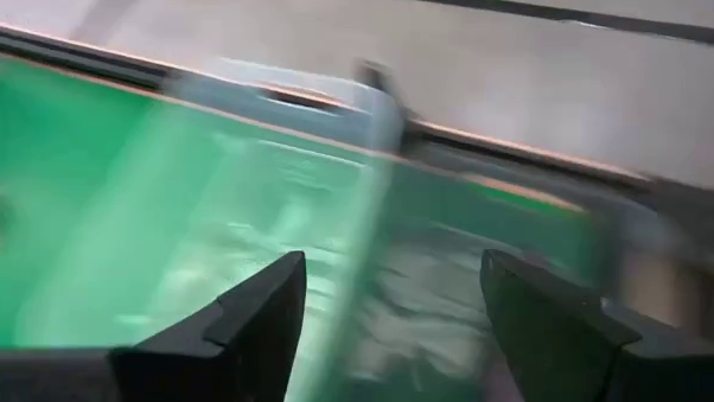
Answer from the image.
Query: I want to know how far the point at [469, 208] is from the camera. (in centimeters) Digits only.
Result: 27
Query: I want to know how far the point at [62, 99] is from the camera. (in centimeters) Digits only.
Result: 37
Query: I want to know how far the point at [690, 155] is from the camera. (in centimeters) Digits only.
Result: 115
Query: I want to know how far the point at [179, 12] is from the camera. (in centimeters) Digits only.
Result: 167
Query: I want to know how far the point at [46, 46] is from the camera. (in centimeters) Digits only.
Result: 38
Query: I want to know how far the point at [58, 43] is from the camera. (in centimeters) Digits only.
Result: 38
